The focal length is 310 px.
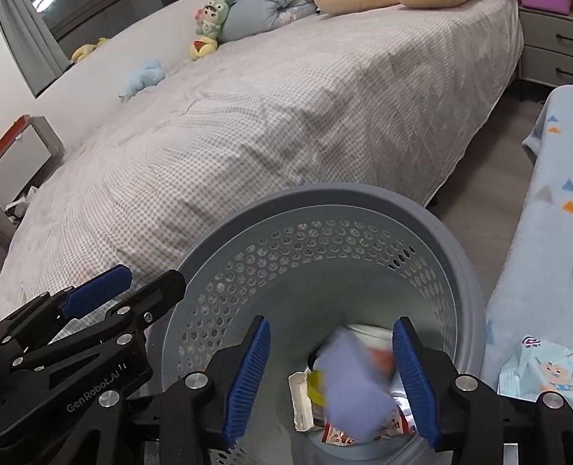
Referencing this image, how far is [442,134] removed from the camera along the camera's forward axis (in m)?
0.591

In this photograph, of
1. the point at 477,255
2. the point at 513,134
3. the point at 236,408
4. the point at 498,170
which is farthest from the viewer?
the point at 513,134

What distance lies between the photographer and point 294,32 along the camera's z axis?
78.8cm

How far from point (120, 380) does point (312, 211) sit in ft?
0.732

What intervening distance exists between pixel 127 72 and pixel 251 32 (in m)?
0.733

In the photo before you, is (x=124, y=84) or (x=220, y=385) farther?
(x=124, y=84)

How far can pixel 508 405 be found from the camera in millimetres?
58

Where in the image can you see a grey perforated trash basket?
(450, 256)

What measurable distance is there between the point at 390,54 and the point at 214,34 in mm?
1273

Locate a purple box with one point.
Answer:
(354,396)

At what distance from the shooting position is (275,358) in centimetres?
39.3

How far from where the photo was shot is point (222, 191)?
351 mm

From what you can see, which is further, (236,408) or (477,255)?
(477,255)

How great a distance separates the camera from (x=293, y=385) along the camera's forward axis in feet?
1.260

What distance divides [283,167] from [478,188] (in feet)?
2.224

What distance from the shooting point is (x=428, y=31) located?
48.0 centimetres

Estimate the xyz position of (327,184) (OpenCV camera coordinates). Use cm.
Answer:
(3.5, -4.2, 26.7)

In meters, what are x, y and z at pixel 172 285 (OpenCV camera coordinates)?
(-0.063, 0.028, 0.159)

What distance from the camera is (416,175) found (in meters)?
0.580
